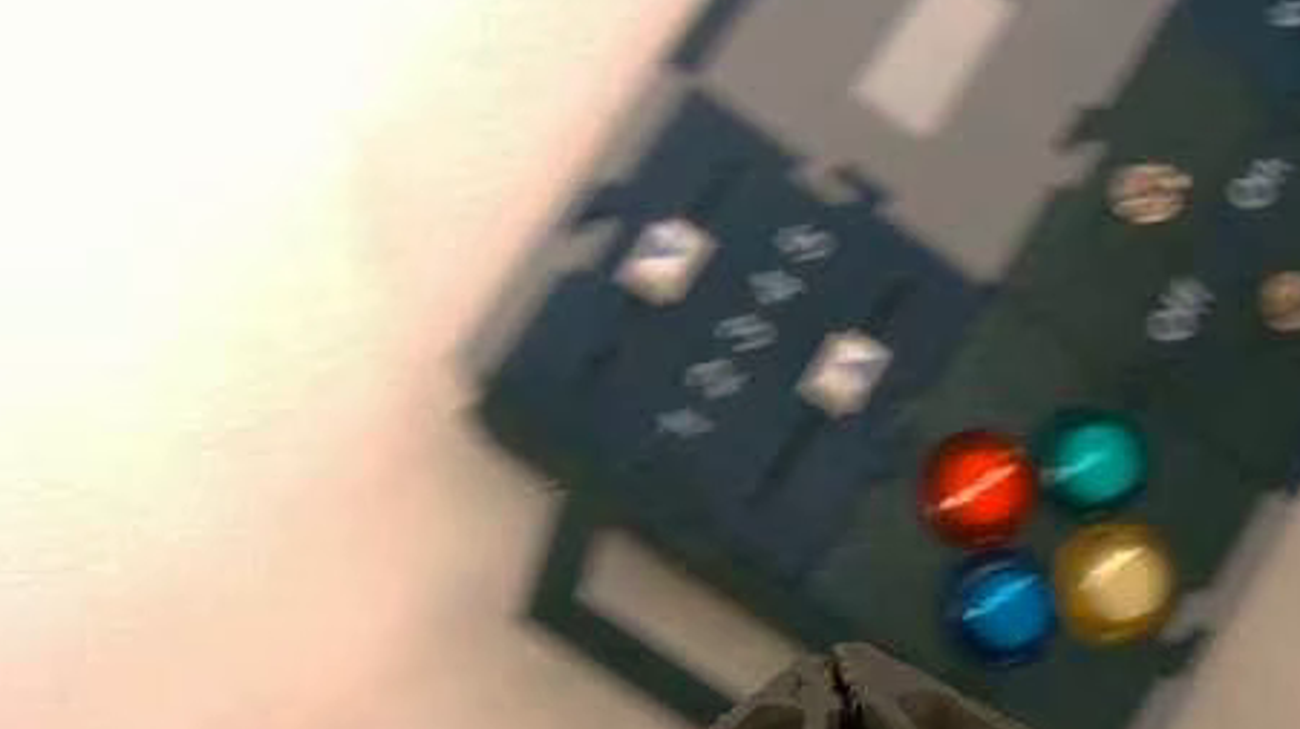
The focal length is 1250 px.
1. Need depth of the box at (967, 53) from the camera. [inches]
Approx. 13.7 inches
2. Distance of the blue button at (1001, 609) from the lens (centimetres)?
Approx. 32.9 centimetres
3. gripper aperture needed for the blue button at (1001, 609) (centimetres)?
Approx. 2.6 centimetres
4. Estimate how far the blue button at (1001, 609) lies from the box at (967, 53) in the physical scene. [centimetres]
Approx. 15.5 centimetres
